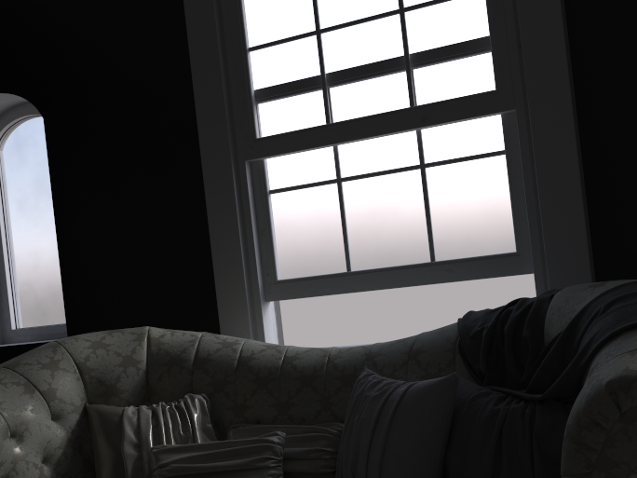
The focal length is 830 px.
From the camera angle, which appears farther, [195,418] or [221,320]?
[221,320]

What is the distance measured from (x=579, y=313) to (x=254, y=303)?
1912mm

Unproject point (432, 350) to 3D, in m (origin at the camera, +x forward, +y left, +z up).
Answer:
(3.22, -0.45, -0.44)

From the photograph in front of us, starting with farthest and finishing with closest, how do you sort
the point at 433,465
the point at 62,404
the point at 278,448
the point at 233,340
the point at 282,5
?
the point at 282,5 > the point at 233,340 > the point at 62,404 > the point at 278,448 > the point at 433,465

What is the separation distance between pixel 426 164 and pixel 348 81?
1.81ft

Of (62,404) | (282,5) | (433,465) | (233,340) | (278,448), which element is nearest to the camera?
(433,465)

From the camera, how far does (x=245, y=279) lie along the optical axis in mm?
4167

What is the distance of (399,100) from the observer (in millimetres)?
3880

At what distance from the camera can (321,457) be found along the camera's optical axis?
3.14 metres

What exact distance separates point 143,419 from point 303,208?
1.36 meters

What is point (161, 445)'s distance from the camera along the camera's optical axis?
10.5 ft

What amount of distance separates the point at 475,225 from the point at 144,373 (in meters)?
1.63

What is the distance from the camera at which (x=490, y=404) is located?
108 inches

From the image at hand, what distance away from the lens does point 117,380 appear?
11.6ft

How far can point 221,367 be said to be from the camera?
3.59 m

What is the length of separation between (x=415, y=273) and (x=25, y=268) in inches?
111

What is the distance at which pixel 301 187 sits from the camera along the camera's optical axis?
13.6 feet

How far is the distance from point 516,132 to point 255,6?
147 centimetres

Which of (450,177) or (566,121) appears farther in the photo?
(450,177)

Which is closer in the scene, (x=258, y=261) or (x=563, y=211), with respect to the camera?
(x=563, y=211)

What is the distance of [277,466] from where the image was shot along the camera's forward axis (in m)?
3.07

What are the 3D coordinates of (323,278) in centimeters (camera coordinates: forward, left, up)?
(407, -3, -19)

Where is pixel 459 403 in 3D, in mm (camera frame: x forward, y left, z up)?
(2862, -494, -577)
